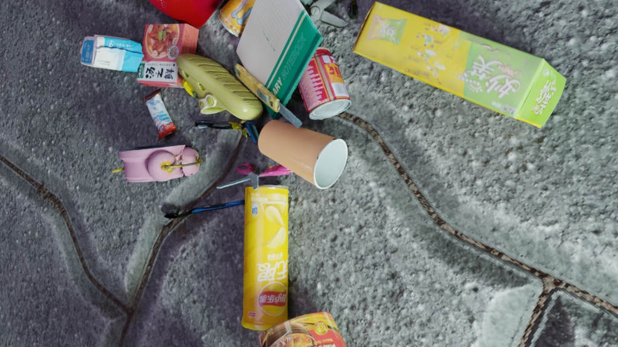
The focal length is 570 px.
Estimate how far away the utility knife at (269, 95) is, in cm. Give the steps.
Edge pixels: (234, 68), (300, 127)
Actual size parallel to the image plane ~ 14.2 cm
Apparent size = sqrt((300 - 234)**2 + (127 - 68)**2) = 89 px
Depth = focal length * actual size / apparent size = 570 * 14.2 / 89 = 90.9 cm
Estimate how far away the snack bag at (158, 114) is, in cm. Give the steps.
Edge pixels: (150, 93), (169, 135)
Actual size parallel to the image plane ~ 8.7 cm
Apparent size = sqrt((169 - 150)**2 + (135 - 93)**2) = 46 px
Depth = focal length * actual size / apparent size = 570 * 8.7 / 46 = 107.8 cm
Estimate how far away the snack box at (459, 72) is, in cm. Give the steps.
Edge pixels: (361, 26), (559, 100)
Actual size parallel to the image plane ~ 25.8 cm
Apparent size = sqrt((559 - 361)**2 + (100 - 26)**2) = 211 px
Depth = focal length * actual size / apparent size = 570 * 25.8 / 211 = 69.7 cm
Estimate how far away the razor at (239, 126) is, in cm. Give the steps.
Edge pixels: (195, 121), (258, 137)
Actual size parallel to the image plane ~ 11.1 cm
Apparent size = sqrt((258 - 195)**2 + (137 - 121)**2) = 65 px
Depth = focal length * actual size / apparent size = 570 * 11.1 / 65 = 97.3 cm
